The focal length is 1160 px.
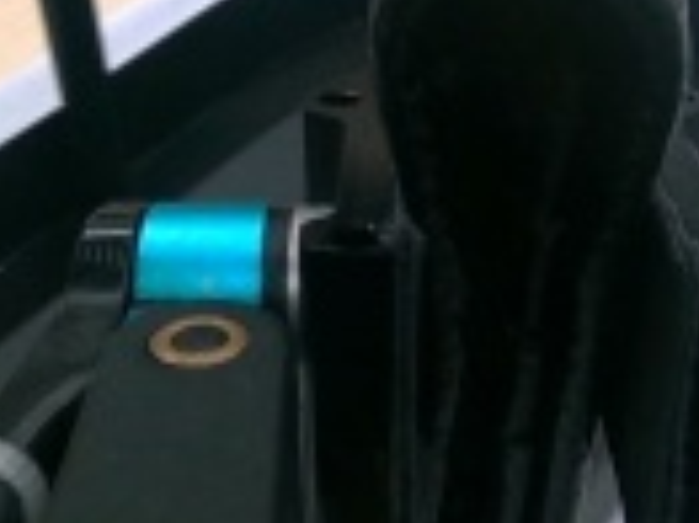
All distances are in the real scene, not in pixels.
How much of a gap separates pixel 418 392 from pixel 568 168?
0.02m

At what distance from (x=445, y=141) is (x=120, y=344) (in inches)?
1.04

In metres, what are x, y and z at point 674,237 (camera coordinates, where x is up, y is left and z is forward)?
(0.002, -0.024, 0.083)

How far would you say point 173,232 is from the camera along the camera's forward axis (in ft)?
0.30

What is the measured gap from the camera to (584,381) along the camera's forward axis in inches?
3.52

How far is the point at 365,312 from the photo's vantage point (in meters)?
0.08

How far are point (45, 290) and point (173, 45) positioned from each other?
0.07 meters

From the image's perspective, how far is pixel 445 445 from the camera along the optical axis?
0.300 ft

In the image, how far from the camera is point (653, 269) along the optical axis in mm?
85

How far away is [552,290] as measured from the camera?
8.6 centimetres

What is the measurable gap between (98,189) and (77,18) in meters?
0.05

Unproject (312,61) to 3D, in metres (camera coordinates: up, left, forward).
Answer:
(0.058, 0.011, 0.330)

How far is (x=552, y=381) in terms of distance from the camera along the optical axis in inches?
3.49

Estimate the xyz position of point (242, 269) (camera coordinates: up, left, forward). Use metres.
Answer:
(0.000, 0.008, 0.088)

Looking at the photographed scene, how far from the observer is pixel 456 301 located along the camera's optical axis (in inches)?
3.47

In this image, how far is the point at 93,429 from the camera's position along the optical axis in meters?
0.07

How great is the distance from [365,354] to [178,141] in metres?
0.23
